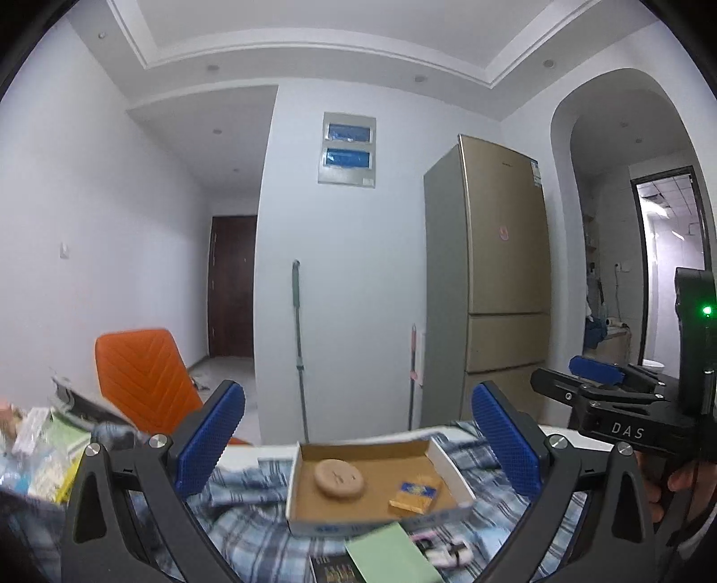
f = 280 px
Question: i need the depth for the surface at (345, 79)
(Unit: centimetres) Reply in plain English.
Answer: Seen from the camera, the surface at (345, 79) lies at a depth of 140.1 cm.

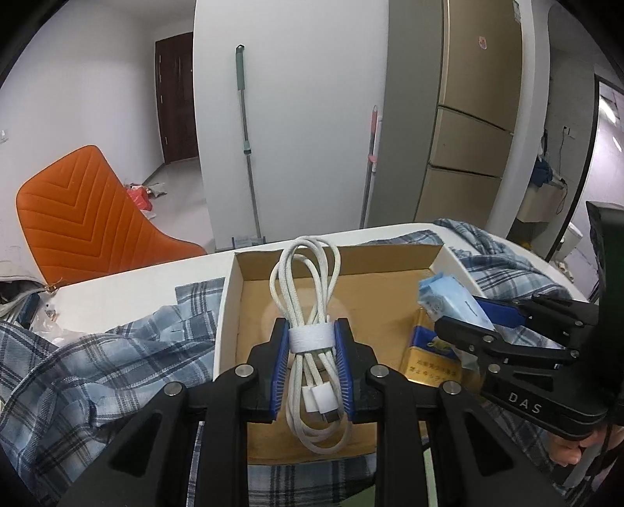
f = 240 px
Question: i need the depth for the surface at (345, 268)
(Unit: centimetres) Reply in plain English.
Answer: Seen from the camera, the surface at (345, 268) lies at a depth of 25.7 cm.

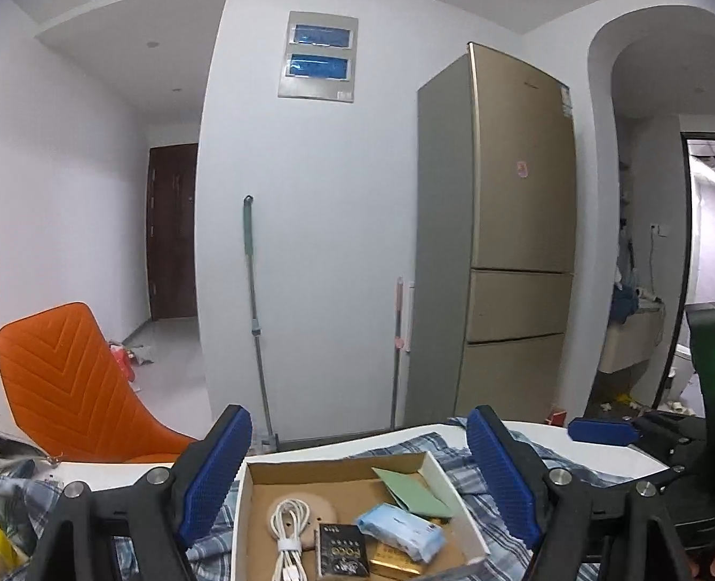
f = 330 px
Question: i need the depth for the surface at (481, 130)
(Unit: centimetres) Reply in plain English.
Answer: Seen from the camera, the surface at (481, 130) lies at a depth of 91.9 cm.

